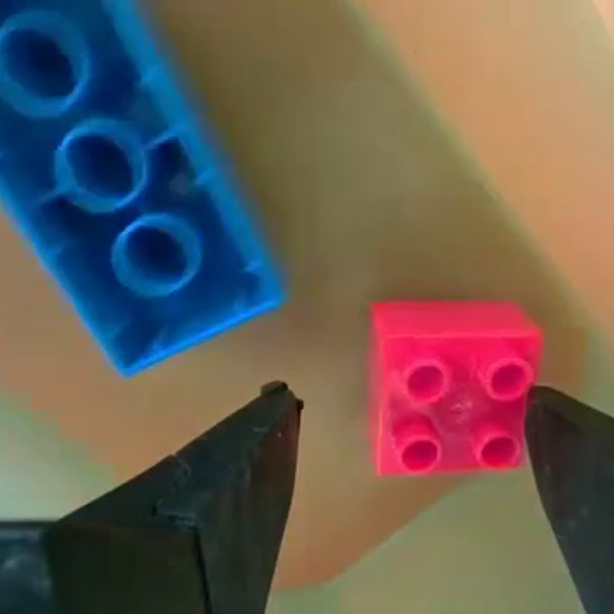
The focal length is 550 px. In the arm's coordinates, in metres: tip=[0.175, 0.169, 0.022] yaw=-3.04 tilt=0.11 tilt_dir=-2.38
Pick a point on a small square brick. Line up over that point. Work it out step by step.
Small square brick: pixel (454, 386)
Where the gripper would land: (416, 408)
Offset right in the picture ≈ 0.008 m
Offset up in the picture ≈ 0.003 m
Picture right, in the arm's axes = (cos(yaw), sin(yaw)) = (cos(-3.04), sin(-3.04)) = (-0.995, -0.101)
Picture up, in the arm's axes = (-sin(yaw), cos(yaw)) = (0.101, -0.995)
Move = offset right × picture right + offset up × picture up = 0.008 × (-0.995, -0.101) + 0.003 × (0.101, -0.995) = (-0.008, -0.004) m
Goal = tip + move = (0.175, 0.169) + (-0.008, -0.004) = (0.167, 0.165) m
Distance to move = √((-0.008)² + (-0.004)²) = 0.009 m
Lined up already (within 0.02 m)? 0.009 < 0.02, so yes
